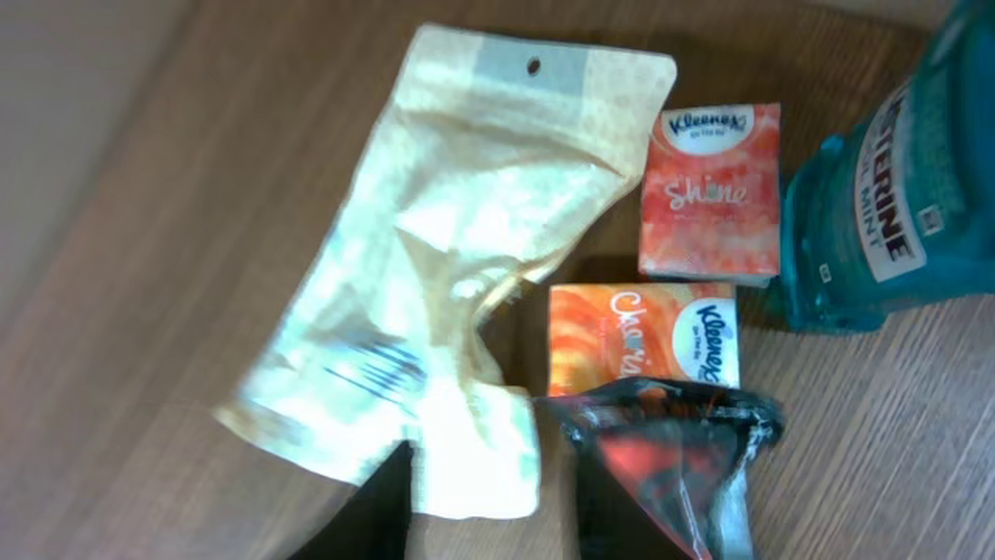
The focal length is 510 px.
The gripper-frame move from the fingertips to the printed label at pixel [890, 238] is one hundred eight millimetres right, twenty-five millimetres up and fifty-seven millimetres forward.
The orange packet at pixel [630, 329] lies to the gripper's right.
